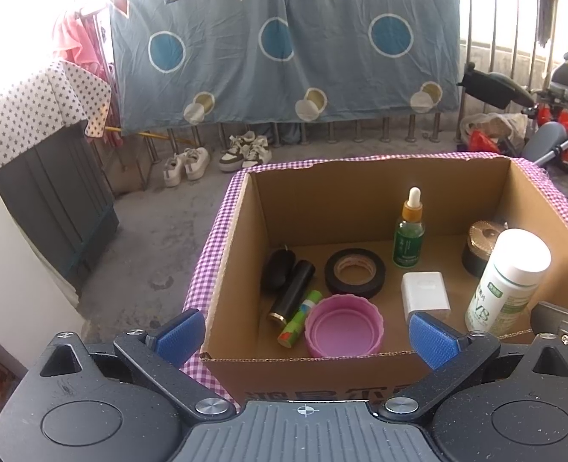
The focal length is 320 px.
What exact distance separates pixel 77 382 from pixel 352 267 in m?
0.303

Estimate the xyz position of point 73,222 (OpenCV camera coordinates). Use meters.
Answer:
(-0.750, -0.033, 0.961)

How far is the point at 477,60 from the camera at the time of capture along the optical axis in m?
1.239

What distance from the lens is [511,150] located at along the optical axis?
31.07 inches

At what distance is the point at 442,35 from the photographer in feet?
3.762

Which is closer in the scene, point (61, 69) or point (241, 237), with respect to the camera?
point (241, 237)

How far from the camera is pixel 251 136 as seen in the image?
60.48 inches

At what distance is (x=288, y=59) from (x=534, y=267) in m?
1.398

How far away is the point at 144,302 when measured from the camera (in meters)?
0.953

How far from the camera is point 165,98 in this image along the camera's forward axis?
144.1 cm

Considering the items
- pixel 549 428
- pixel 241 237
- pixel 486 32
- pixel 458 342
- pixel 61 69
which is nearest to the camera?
pixel 549 428

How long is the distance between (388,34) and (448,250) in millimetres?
1272

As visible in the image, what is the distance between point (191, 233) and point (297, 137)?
2.529ft

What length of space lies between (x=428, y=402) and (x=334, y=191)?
28.5 centimetres

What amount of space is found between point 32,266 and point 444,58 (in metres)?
1.797

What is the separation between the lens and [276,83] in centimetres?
139.0

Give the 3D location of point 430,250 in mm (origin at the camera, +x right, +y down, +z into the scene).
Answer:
(170, 23, 346)

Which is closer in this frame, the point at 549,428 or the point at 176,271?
the point at 549,428

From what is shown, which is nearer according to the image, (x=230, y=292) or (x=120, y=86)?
(x=230, y=292)

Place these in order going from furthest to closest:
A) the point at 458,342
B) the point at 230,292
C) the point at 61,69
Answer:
the point at 61,69, the point at 230,292, the point at 458,342

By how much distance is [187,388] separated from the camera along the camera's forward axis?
0.069m

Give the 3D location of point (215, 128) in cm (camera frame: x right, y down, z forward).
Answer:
(-36.2, -53.6, 159.8)

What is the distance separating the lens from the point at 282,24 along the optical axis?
1202 mm
